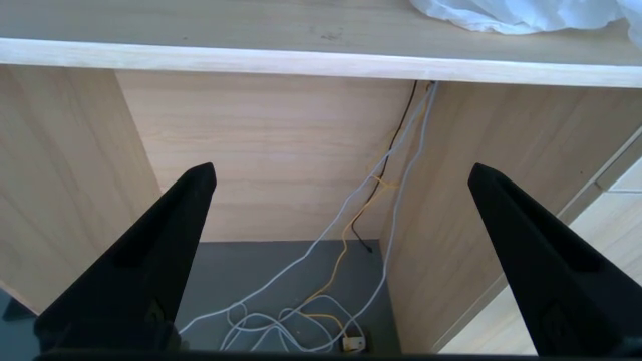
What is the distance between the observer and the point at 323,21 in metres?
0.281

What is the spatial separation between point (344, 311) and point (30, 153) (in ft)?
2.991

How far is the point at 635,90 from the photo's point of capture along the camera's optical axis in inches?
13.93

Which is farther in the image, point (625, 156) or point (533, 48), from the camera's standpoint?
point (625, 156)

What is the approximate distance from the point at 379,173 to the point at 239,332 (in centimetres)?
66.2

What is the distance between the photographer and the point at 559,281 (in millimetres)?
82

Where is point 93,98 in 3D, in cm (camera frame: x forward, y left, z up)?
(66.0, 46.3, 19.0)

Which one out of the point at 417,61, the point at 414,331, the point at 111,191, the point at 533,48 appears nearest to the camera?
the point at 417,61

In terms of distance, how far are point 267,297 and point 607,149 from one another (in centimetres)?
97.2

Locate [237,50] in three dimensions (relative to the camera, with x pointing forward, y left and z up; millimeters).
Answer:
(224, 58, 97)

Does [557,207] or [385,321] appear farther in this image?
[385,321]

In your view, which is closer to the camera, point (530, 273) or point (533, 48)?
point (530, 273)

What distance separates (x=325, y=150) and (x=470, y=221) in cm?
43.8

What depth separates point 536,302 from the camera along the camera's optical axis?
91 mm

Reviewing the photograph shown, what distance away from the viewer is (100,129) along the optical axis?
2.252 ft

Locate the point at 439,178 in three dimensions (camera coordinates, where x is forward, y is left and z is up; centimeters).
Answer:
(77.5, -28.2, 2.9)

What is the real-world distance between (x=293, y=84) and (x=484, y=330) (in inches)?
27.62

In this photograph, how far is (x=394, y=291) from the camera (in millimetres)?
1091

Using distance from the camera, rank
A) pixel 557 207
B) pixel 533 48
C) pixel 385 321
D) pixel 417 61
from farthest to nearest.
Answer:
pixel 385 321, pixel 557 207, pixel 533 48, pixel 417 61

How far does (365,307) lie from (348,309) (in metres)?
0.058

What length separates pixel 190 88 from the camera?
76.8cm

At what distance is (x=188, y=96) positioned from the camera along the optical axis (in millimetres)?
782

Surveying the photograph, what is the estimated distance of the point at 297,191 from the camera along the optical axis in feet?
3.459
